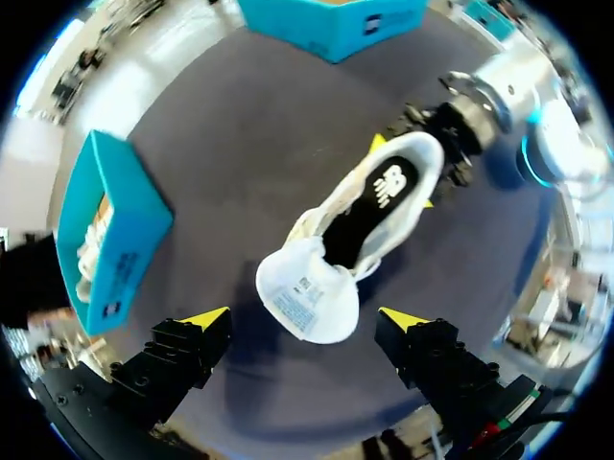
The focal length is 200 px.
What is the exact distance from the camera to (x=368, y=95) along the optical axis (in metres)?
0.280

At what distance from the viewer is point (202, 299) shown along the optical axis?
12.25 inches

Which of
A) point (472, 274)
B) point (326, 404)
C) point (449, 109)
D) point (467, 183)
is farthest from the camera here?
point (326, 404)

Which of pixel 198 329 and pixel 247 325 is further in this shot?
pixel 247 325

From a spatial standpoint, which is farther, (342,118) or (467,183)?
(342,118)

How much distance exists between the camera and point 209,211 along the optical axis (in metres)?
0.308

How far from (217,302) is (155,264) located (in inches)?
6.25

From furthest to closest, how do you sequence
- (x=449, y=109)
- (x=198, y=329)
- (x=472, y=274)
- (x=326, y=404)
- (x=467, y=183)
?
(x=326, y=404) → (x=472, y=274) → (x=467, y=183) → (x=449, y=109) → (x=198, y=329)

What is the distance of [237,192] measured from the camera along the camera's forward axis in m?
0.302

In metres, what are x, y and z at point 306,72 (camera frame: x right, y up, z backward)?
(0.002, 0.305, -0.290)

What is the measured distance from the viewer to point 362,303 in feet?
0.939

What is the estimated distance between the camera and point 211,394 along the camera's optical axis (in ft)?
1.040

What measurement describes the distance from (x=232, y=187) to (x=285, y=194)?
0.289 ft

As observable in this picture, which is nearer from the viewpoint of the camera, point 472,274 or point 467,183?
point 467,183

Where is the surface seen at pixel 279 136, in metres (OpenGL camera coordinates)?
(-0.041, 0.157, -0.296)

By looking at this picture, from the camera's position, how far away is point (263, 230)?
299 mm

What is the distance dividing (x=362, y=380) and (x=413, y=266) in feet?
0.734

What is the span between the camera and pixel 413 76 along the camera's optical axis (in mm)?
270

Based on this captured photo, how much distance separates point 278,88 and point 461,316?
0.534 m

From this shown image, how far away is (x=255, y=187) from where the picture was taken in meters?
0.300

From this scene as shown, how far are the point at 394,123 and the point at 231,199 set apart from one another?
265 millimetres

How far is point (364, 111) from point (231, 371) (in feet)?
1.731

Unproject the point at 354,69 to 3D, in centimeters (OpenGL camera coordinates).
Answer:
(9.3, 31.4, -28.2)
